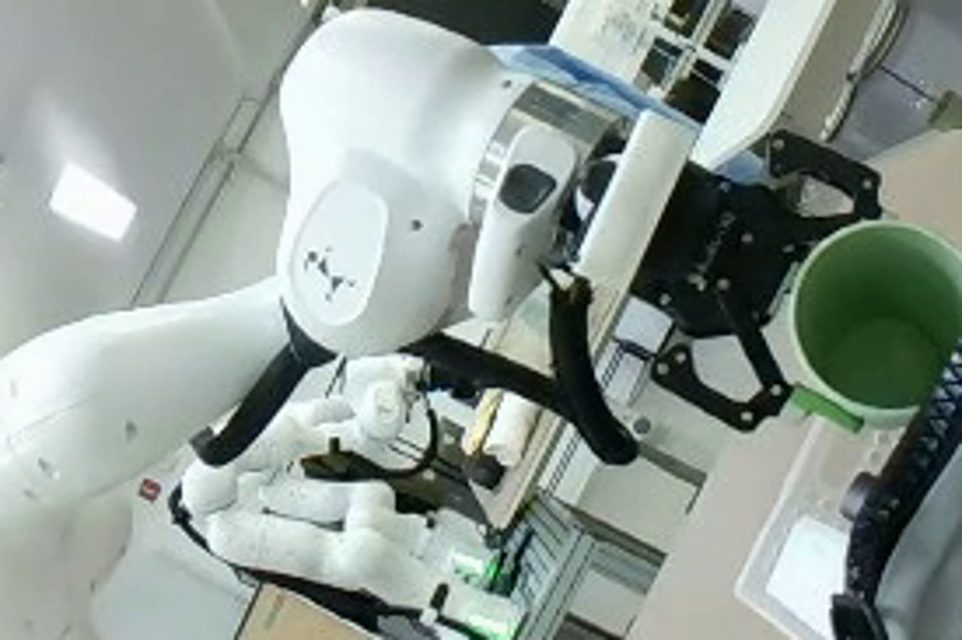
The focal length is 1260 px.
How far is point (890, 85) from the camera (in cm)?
309.7
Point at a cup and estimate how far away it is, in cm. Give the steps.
Position in the image: (876, 316)
Endpoints: (826, 413), (918, 228)
Size in pixels = √((918 − 826)² + (413 − 228)²) = 207 px
Real size ≈ 9.7 cm
Distance from the camera = focal length × real size / size in pixels = 1260 × 9.7 / 207 = 59.0 cm
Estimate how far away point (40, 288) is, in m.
4.11
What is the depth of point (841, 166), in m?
0.59
